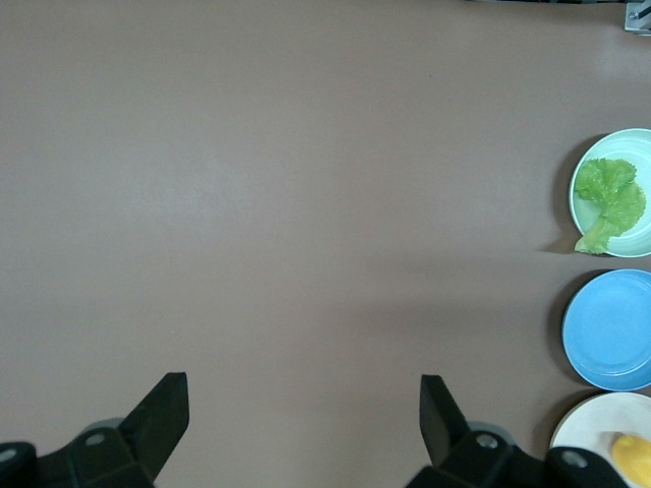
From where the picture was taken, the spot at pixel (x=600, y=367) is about 63.9cm away.
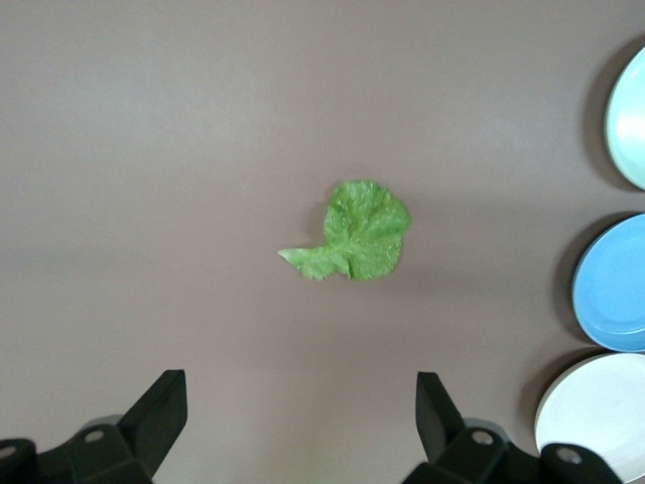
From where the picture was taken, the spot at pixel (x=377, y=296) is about 53.4cm away.
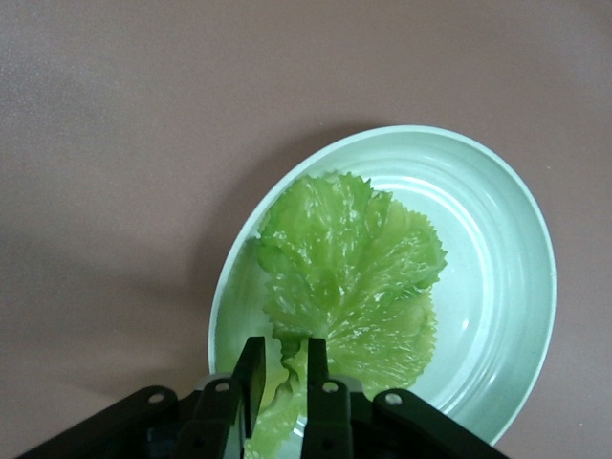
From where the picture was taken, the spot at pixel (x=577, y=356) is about 27.2cm away.
